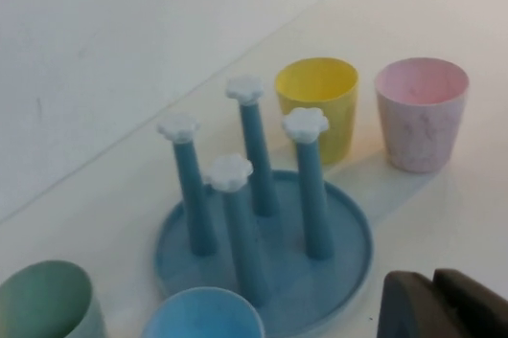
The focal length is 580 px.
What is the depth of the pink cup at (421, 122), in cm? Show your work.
Physical span ≈ 10.5 cm
Opposite edges: (421, 57), (421, 171)
Span in the image = 171 − 57 = 114 px
Distance from the camera = focal length × physical span / span in the image = 580 × 10.5 / 114 = 53.4 cm
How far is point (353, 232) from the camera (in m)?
0.501
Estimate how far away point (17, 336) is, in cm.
42.6
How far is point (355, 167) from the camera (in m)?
0.566
